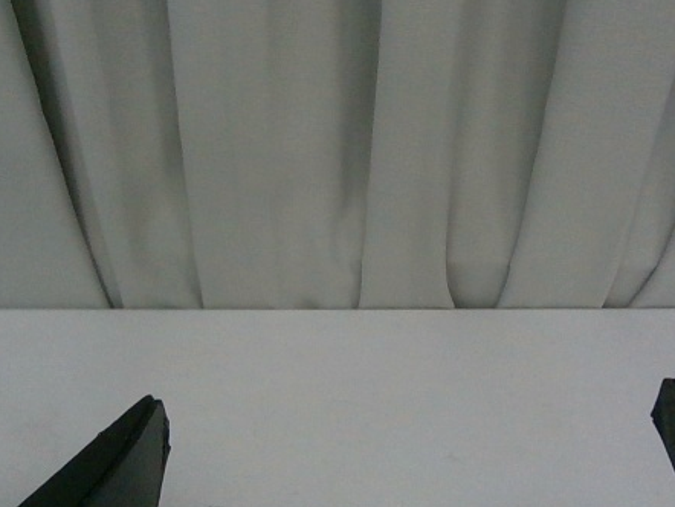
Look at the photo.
Depth to the spot at (x=501, y=300), please. Measure in cm. -> Close to 54.6 centimeters.
How far back from the lens is the spot at (x=449, y=121) in cm? -> It's about 43.3 centimeters away.
How much distance separates the camera from the spot at (x=57, y=281) in cm? -> 54.5 centimeters or so.
I'd like the distance from the camera to the spot at (x=216, y=471). Measure in cm. -> Close to 40.5 centimeters.
Tell me the distance from the camera to the spot at (x=127, y=95). Measure in cm. -> 44.5 centimeters from the camera.
What is the depth value of the spot at (x=116, y=292) in cm? -> 56.0 centimeters or so.
